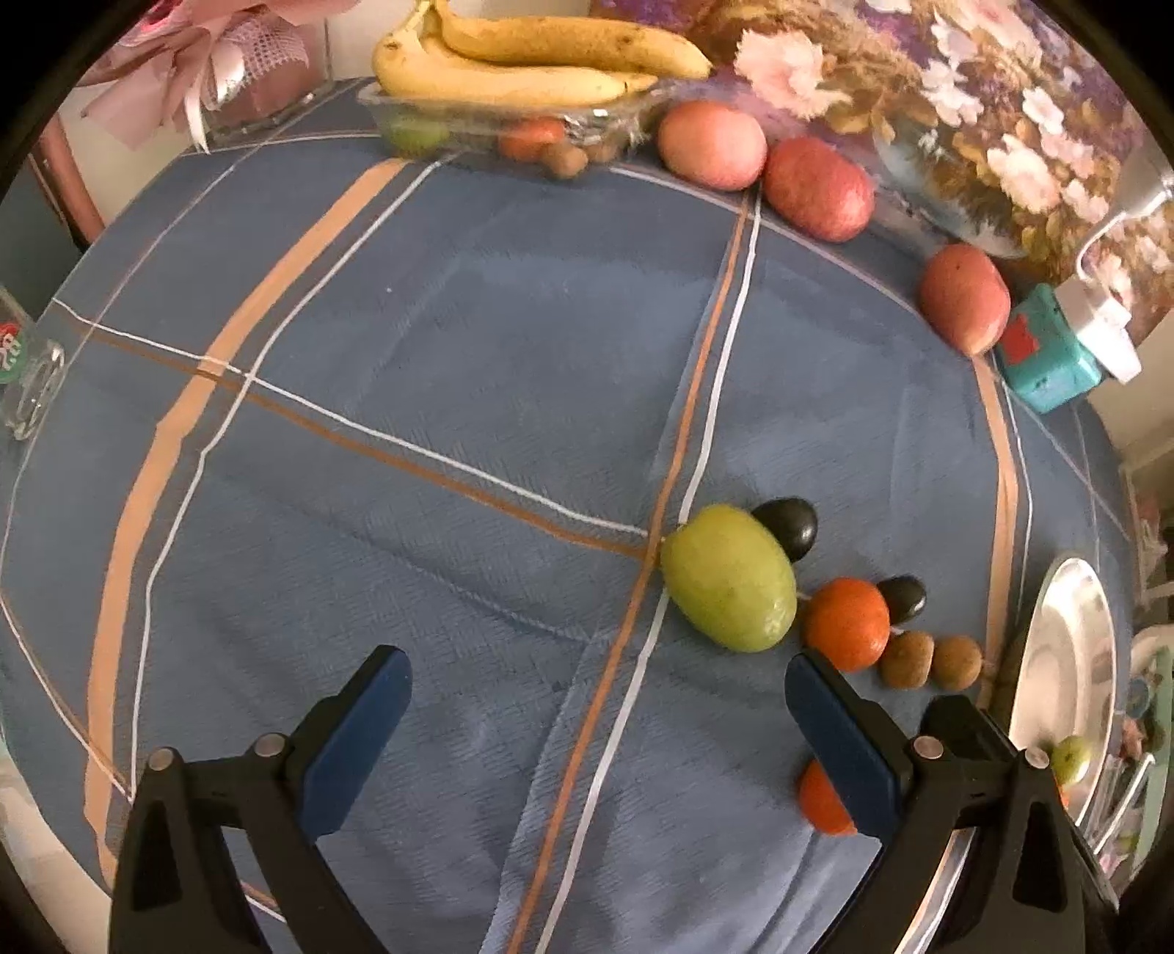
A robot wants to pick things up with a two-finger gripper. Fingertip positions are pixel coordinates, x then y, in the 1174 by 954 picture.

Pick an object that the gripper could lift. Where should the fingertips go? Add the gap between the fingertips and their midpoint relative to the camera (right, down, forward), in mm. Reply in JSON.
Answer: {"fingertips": [[715, 476], [722, 701]], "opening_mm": 78, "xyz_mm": [43, 24, 147]}

